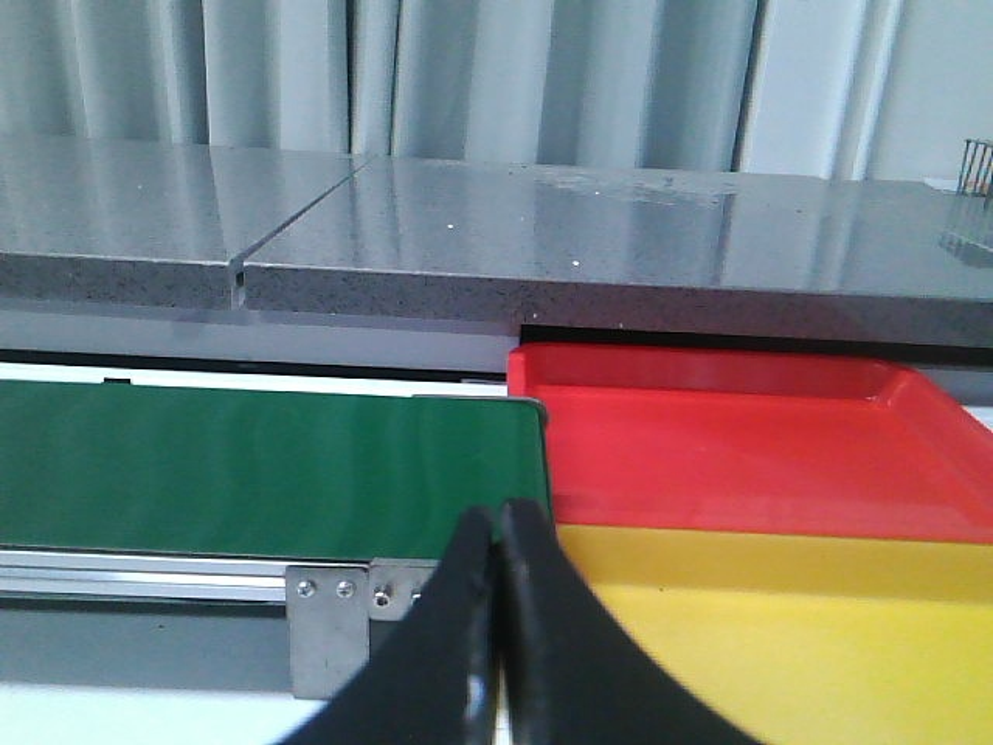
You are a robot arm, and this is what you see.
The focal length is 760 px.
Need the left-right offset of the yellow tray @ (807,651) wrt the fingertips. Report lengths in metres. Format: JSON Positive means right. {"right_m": 0.143}
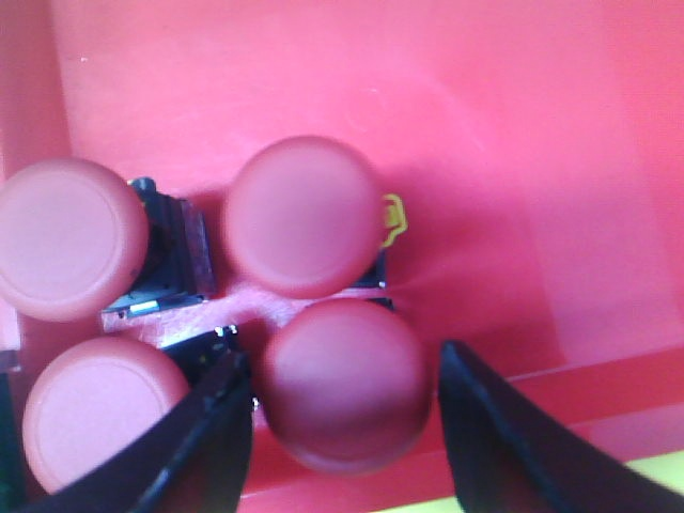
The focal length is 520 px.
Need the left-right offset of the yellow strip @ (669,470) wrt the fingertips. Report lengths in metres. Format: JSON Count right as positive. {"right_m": 0.113}
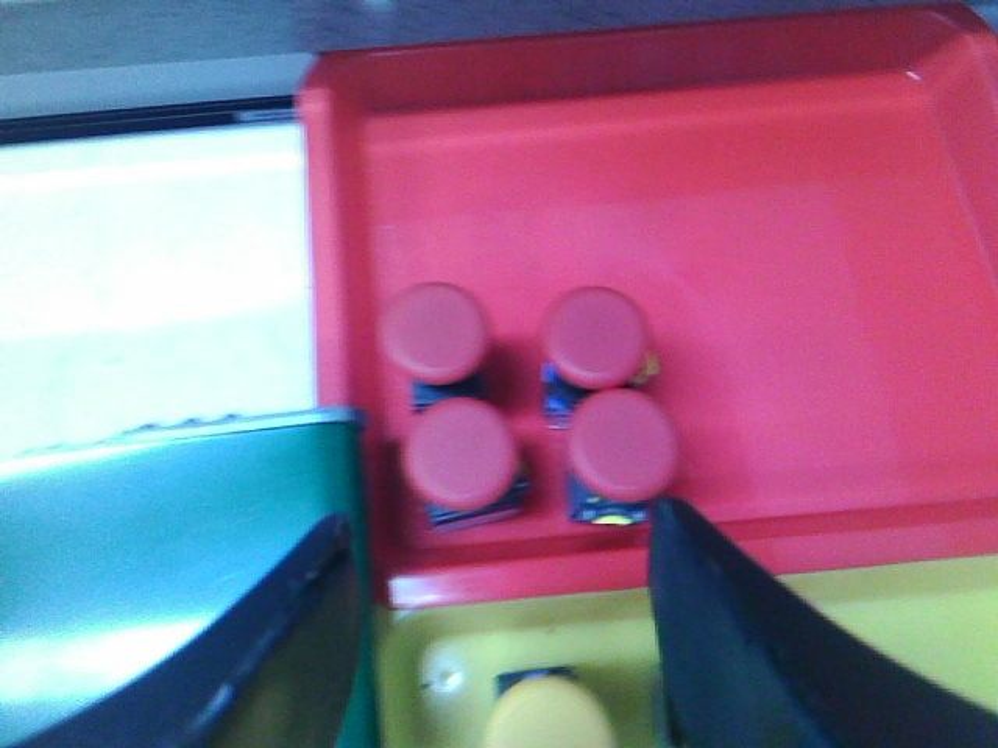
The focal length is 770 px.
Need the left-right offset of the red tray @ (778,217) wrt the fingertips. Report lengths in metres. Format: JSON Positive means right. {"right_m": 0.131}
